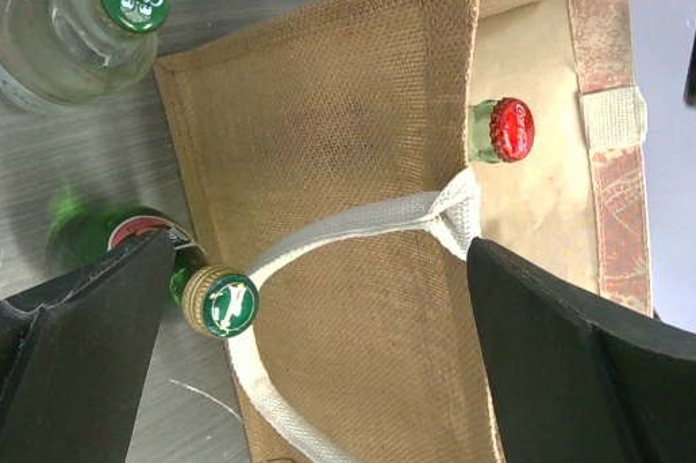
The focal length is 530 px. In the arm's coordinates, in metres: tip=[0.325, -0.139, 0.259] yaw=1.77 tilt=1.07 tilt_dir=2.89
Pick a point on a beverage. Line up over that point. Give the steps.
Beverage: pixel (72, 41)
Spot straight below the gripper: (124, 219)
Offset right in the image ~ -0.039 m
Offset up in the image ~ 0.075 m
Image right, in the arm's axes = (cos(yaw), sin(yaw)) = (cos(1.77), sin(1.77)) = (-0.198, 0.980)
Image up, in the arm's axes = (-sin(yaw), cos(yaw)) = (-0.980, -0.198)
Move = offset right * image right + offset up * image up = -0.039 * (-0.198, 0.980) + 0.075 * (-0.980, -0.198) = (-0.066, -0.053) m
Goal = tip + move = (0.325, -0.139) + (-0.066, -0.053) = (0.259, -0.192) m
Length of the move = sqrt((-0.066)**2 + (-0.053)**2) = 0.085 m
Lined up before the move (within 0.02 m)? 0.085 >= 0.02, so no
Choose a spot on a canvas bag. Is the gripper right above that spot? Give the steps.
Canvas bag: pixel (323, 111)
Spot straight below the gripper: (124, 219)
Offset right in the image ~ 0.076 m
Offset up in the image ~ 0.056 m
Image right, in the arm's axes = (cos(yaw), sin(yaw)) = (cos(1.77), sin(1.77)) = (-0.198, 0.980)
Image up, in the arm's axes = (-sin(yaw), cos(yaw)) = (-0.980, -0.198)
Move = offset right * image right + offset up * image up = 0.076 * (-0.198, 0.980) + 0.056 * (-0.980, -0.198) = (-0.070, 0.063) m
Goal = tip + move = (0.325, -0.139) + (-0.070, 0.063) = (0.255, -0.076) m
Length of the move = sqrt((-0.070)**2 + 0.063**2) = 0.094 m
Lined up (within 0.02 m)? 0.094 >= 0.02, so no
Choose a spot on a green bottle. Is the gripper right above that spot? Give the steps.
Green bottle: pixel (219, 300)
Spot straight below the gripper: (124, 219)
Offset right in the image ~ 0.005 m
Offset up in the image ~ -0.026 m
Image right, in the arm's axes = (cos(yaw), sin(yaw)) = (cos(1.77), sin(1.77)) = (-0.198, 0.980)
Image up, in the arm's axes = (-sin(yaw), cos(yaw)) = (-0.980, -0.198)
Move = offset right * image right + offset up * image up = 0.005 * (-0.198, 0.980) + (-0.026) * (-0.980, -0.198) = (0.024, 0.010) m
Goal = tip + move = (0.325, -0.139) + (0.024, 0.010) = (0.349, -0.129) m
Length of the move = sqrt(0.024**2 + 0.010**2) = 0.026 m
Lined up (within 0.02 m)? 0.026 >= 0.02, so no
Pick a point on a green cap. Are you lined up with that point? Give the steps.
Green cap: pixel (134, 0)
Spot straight below the gripper: (124, 219)
Offset right in the image ~ -0.026 m
Offset up in the image ~ 0.085 m
Image right, in the arm's axes = (cos(yaw), sin(yaw)) = (cos(1.77), sin(1.77)) = (-0.198, 0.980)
Image up, in the arm's axes = (-sin(yaw), cos(yaw)) = (-0.980, -0.198)
Move = offset right * image right + offset up * image up = -0.026 * (-0.198, 0.980) + 0.085 * (-0.980, -0.198) = (-0.078, -0.042) m
Goal = tip + move = (0.325, -0.139) + (-0.078, -0.042) = (0.247, -0.181) m
Length of the move = sqrt((-0.078)**2 + (-0.042)**2) = 0.089 m
Lined up (within 0.02 m)? 0.089 >= 0.02, so no
